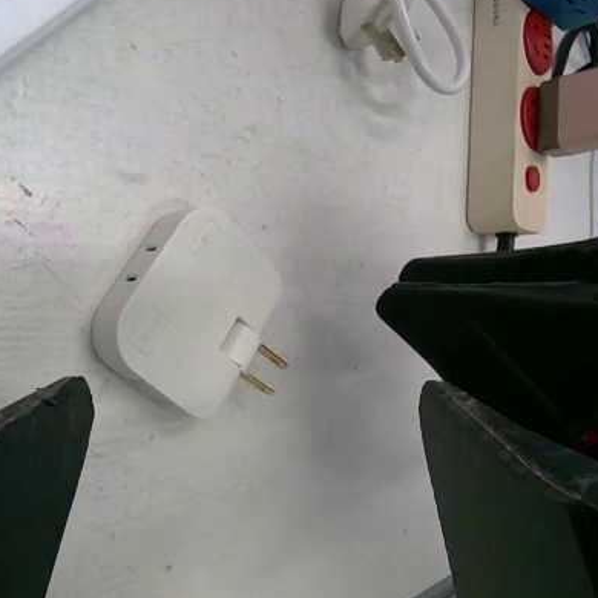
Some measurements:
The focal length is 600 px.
If the gripper was sweeping rightward in the camera view to line up with the power strip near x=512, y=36 and stopped now, which describes its error, stopped short or overshot?
stopped short
If this photo were mirrored top-to-bottom, would the power strip appear on the left or right of the plug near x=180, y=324?
right
If the power strip and the plug were slid sideways until both sat on one line of sight from the camera, which would block the view of the other, the power strip or the plug?
the plug
If someone looks at a mirrored copy of this photo, which side, right or left, should they search for the plug?
right
